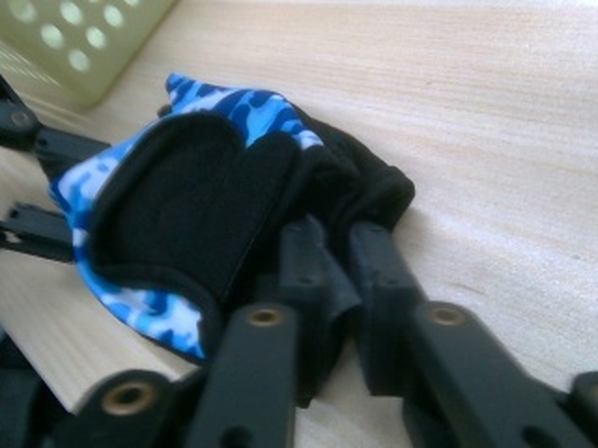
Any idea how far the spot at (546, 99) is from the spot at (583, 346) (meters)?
0.070 meters

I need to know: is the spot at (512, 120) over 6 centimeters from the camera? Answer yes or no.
yes

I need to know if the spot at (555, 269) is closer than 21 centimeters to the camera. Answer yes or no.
yes

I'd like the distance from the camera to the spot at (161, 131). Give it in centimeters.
10.2 centimeters

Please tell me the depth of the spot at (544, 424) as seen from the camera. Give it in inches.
1.8 inches

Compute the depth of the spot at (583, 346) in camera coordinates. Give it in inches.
3.6 inches

